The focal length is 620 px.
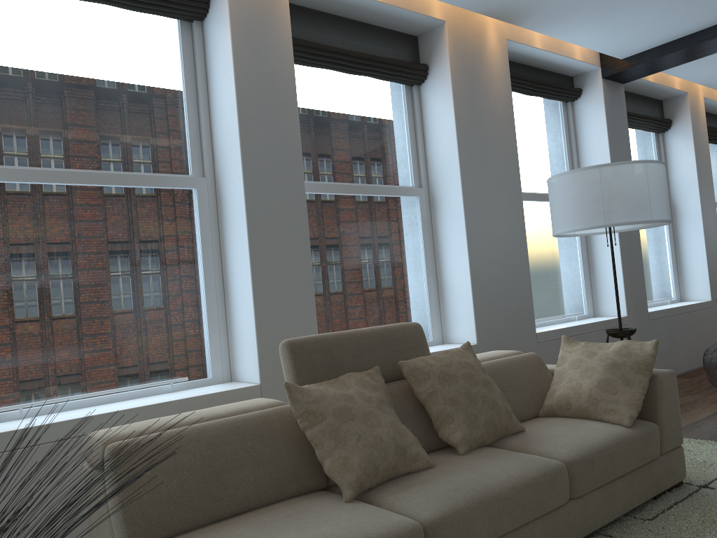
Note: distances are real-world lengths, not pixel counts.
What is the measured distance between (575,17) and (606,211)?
1.83 meters

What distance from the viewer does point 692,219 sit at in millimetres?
6958

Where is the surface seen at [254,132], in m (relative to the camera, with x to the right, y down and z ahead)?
(-0.57, -0.75, 3.40)

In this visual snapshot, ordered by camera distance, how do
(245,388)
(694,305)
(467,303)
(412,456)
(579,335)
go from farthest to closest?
(694,305) > (579,335) > (467,303) > (245,388) > (412,456)

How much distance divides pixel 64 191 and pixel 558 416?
8.91ft

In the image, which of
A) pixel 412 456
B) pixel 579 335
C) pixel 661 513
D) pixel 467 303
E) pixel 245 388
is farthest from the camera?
pixel 579 335

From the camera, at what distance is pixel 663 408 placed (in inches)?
117

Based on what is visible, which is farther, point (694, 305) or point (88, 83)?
point (694, 305)

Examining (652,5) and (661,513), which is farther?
(652,5)

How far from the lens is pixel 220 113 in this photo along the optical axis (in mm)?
3493

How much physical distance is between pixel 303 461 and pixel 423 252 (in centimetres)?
251

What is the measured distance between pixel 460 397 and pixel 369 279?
1.65 meters

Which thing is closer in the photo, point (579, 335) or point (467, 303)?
point (467, 303)

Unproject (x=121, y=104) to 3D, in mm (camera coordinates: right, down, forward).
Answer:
(-1271, -881, 3330)

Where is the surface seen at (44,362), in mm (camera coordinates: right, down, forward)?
(-1496, 445, 2958)

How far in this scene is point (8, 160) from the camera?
9.74 ft

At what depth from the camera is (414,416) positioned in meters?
2.73

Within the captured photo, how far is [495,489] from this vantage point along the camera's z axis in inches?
87.0

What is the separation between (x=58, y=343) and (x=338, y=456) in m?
1.60

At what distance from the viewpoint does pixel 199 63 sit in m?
3.59

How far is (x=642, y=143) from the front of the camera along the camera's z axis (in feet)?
22.8

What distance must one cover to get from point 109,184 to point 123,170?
134 millimetres

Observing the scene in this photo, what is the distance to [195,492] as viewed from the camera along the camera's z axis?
6.77 feet
